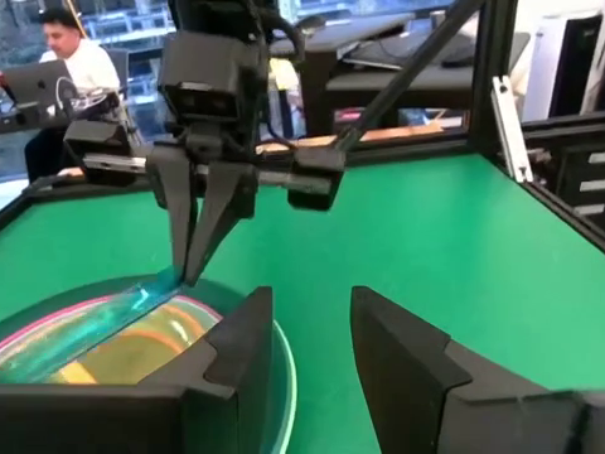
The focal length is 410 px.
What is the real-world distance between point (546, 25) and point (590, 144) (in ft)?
3.192

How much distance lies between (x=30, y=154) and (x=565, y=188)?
8.824 ft

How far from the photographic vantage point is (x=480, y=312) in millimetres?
347

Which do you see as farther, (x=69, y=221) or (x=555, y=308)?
(x=69, y=221)

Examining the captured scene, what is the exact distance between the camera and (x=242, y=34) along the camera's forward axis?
26.4 centimetres

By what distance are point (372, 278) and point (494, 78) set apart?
39.0cm

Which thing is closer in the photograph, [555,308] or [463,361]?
[463,361]

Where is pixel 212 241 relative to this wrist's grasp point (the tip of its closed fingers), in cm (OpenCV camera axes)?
(-5.8, -1.1, 13.9)

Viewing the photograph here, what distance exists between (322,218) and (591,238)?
27.9 cm

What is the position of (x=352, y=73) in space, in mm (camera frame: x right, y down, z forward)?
(114, -359, 970)

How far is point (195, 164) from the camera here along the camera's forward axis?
26.7 cm

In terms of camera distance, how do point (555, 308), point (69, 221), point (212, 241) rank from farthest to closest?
point (69, 221) → point (555, 308) → point (212, 241)

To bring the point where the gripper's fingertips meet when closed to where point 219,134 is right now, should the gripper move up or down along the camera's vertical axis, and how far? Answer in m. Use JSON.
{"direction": "up", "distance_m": 0.080}

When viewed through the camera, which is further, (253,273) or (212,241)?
(253,273)

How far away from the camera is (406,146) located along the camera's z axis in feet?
2.202

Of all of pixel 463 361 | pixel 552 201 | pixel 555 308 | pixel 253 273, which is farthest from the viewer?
pixel 552 201

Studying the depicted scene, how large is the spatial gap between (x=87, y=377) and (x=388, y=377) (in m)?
0.279

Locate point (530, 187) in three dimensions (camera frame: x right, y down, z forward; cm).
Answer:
(29.0, -5.1, 54.3)

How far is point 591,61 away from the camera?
138.7cm

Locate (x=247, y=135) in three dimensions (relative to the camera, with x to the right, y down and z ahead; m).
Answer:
(-0.037, -0.060, 0.269)

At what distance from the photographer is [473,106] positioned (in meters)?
0.633

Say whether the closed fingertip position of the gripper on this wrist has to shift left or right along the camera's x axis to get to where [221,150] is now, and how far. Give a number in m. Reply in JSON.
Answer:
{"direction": "left", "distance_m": 0.055}

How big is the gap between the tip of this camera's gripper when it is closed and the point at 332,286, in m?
0.287

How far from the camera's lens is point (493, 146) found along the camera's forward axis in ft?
2.110

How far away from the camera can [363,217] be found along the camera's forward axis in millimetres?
507

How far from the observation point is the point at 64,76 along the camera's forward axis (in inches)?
76.13

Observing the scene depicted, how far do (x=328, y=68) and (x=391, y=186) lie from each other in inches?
19.43
